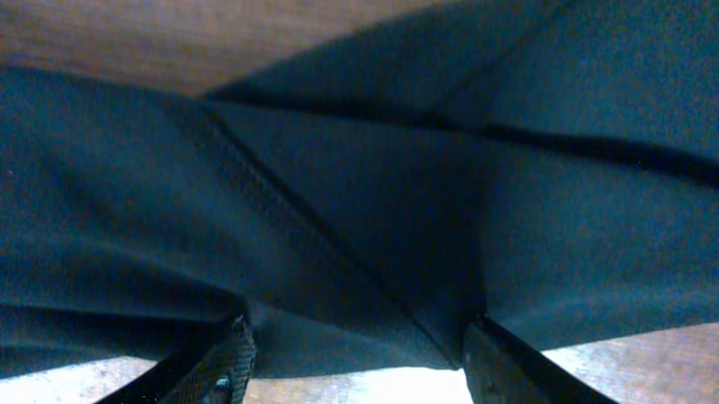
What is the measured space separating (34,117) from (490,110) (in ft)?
0.373

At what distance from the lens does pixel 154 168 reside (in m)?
0.092

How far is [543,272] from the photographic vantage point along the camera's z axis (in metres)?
0.094

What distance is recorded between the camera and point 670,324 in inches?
3.99

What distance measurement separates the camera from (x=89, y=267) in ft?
0.328

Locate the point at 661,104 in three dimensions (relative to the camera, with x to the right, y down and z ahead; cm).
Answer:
(7.3, -2.3, 8.6)

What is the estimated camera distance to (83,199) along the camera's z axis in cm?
9.5

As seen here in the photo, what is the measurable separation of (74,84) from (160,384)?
7.7 centimetres

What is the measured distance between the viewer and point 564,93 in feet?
0.285

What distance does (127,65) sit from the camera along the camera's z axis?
0.299 feet

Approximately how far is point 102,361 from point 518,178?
0.434ft

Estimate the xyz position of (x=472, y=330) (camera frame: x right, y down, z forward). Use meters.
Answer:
(0.029, 0.032, 0.090)

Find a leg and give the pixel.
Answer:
(371, 202)

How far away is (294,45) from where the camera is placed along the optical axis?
89 millimetres

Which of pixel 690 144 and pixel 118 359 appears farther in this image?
pixel 118 359

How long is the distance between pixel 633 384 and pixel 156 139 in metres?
0.150
